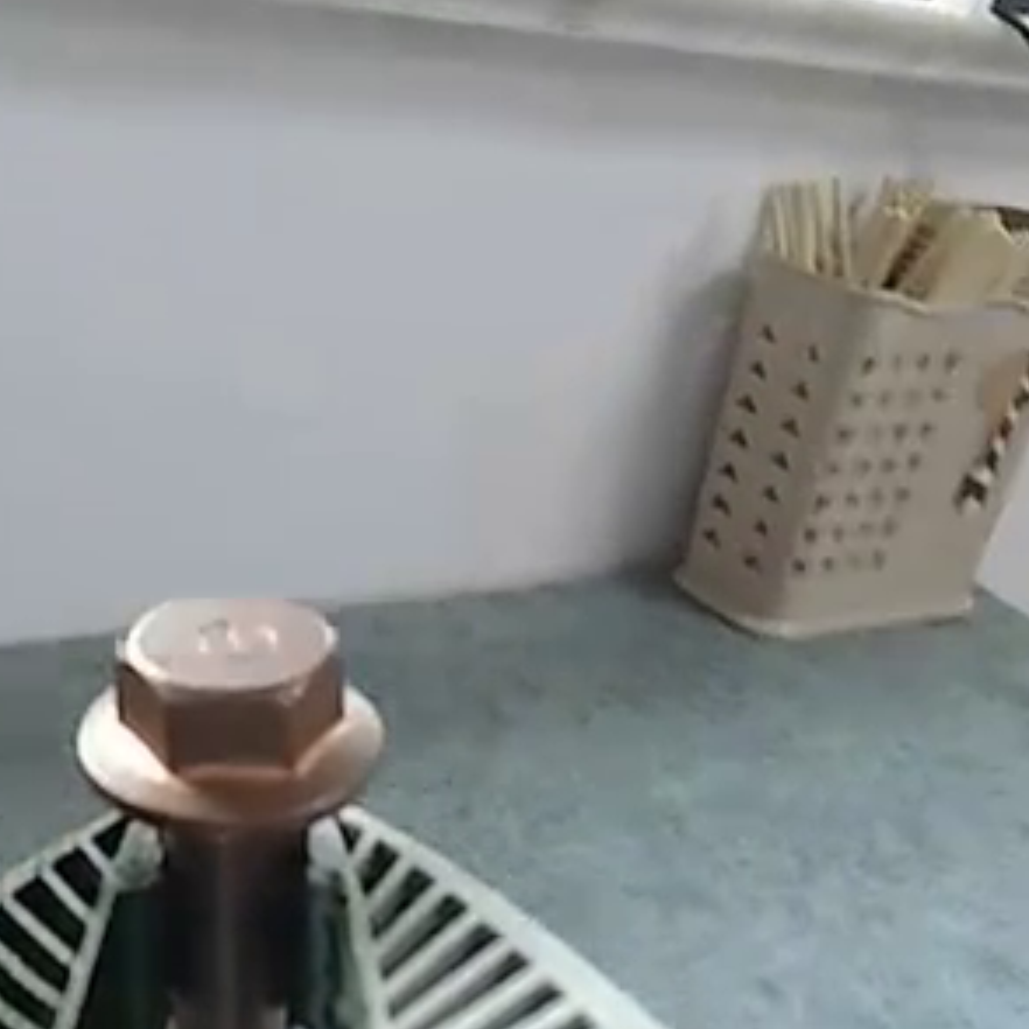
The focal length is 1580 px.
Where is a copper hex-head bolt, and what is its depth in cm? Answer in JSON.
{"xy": [232, 736], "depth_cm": 10.7}
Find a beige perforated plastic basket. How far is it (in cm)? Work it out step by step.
Position in the image: (880, 421)
Edge pixels: (832, 632), (913, 302)
Size in the image = sqrt((913 - 832)**2 + (632 - 302)**2) = 340 px
Physical size ~ 14.9 cm
Distance from the camera = focal length * physical size / size in the image = 1580 * 14.9 / 340 = 69.2 cm
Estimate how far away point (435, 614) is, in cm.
65.2
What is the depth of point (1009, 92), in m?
0.699
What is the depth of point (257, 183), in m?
0.536
